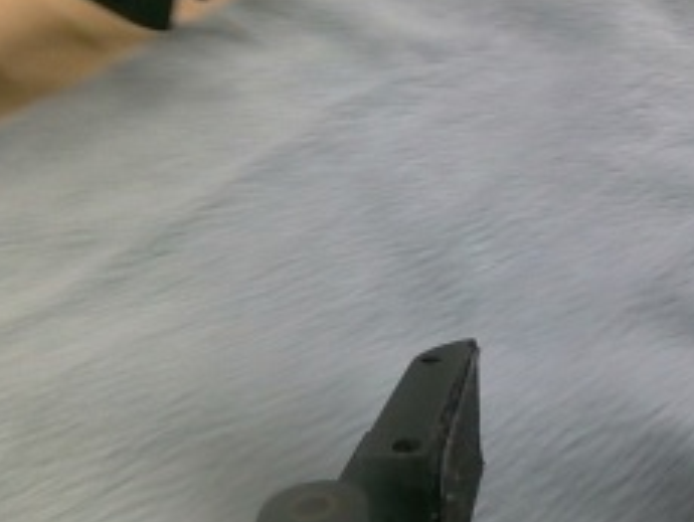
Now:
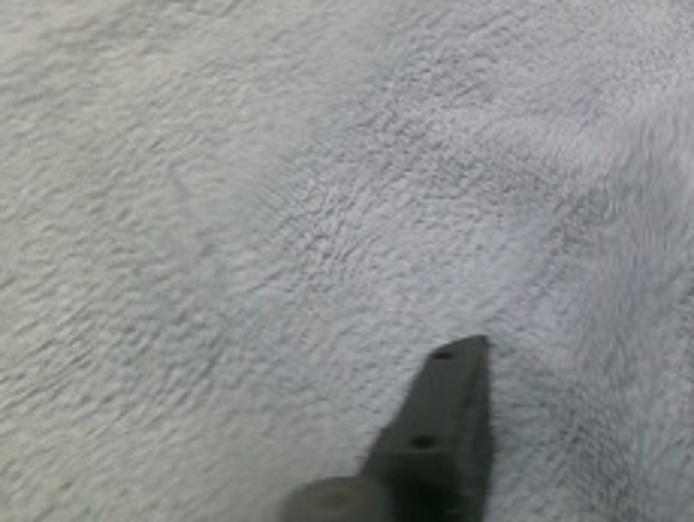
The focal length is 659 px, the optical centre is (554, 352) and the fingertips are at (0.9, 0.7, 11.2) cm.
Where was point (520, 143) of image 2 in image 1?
[676, 166]
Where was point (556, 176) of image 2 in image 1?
out of view
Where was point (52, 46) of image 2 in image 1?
[332, 115]
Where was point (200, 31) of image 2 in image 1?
[432, 99]
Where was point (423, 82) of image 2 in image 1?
[600, 128]
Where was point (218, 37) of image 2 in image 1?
[444, 102]
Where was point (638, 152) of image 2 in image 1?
out of view
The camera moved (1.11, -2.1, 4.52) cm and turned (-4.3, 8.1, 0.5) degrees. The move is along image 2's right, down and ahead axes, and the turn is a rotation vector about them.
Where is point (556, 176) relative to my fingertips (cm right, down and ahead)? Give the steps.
Match in image 1: out of view, so can't triangulate
Depth by eye ≈ 14.8 cm
Right of the camera = (x − centre x) × depth / focal length = (556 − 554) × 14.8 / 659 = 0.0 cm
Down from the camera = (y − centre y) × depth / focal length = (176 − 352) × 14.8 / 659 = -4.0 cm
Offset = (right, down, depth) − fingertips = (0.0, -4.0, 14.8) − (0.9, 0.7, 11.2) = (-0.9, -4.7, 3.6) cm
Between the fingers? no
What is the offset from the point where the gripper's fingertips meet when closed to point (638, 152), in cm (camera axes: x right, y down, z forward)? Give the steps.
Match in image 1: out of view, so can't triangulate
Depth by eye ≈ 15.4 cm
Right of the camera = (x − centre x) × depth / focal length = (638 − 554) × 15.4 / 659 = 2.0 cm
Down from the camera = (y − centre y) × depth / focal length = (152 − 352) × 15.4 / 659 = -4.7 cm
Offset = (right, down, depth) − fingertips = (2.0, -4.7, 15.4) − (0.9, 0.7, 11.2) = (1.1, -5.4, 4.2) cm
Between the fingers? no
